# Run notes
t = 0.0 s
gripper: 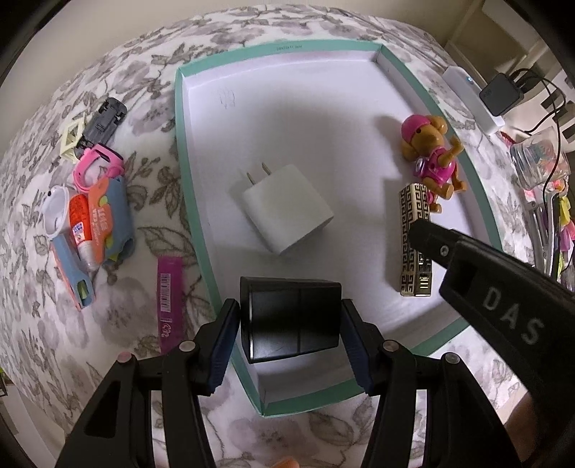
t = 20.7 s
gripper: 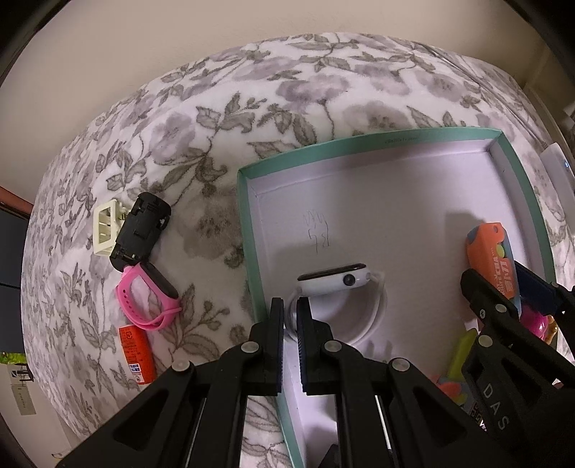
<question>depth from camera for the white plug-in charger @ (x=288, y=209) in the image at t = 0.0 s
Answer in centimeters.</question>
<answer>12.0 centimetres</answer>
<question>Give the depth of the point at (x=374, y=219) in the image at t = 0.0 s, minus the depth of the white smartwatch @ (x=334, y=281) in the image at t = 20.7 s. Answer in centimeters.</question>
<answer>4.8 centimetres</answer>
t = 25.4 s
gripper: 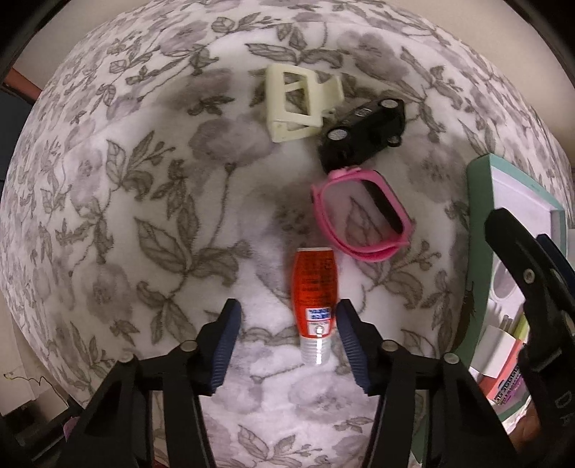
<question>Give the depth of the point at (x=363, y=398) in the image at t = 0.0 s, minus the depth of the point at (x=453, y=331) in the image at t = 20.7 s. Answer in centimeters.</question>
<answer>2.3 centimetres</answer>
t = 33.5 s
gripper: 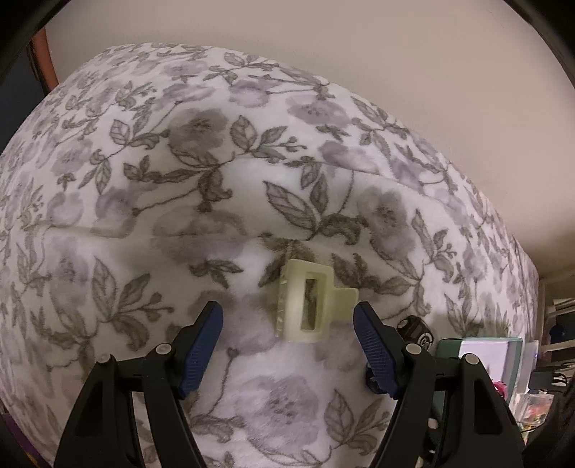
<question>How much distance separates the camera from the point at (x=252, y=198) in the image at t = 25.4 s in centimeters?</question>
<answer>13.5 centimetres</answer>
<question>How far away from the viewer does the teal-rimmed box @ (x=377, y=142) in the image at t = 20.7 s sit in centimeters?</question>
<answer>12.4 centimetres</answer>
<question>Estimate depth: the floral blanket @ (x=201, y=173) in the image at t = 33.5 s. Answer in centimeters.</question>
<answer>16.7 centimetres</answer>
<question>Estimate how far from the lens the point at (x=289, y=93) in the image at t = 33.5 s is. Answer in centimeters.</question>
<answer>21.9 centimetres</answer>
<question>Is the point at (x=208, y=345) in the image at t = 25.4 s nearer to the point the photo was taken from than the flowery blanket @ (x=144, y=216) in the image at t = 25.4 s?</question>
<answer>yes</answer>
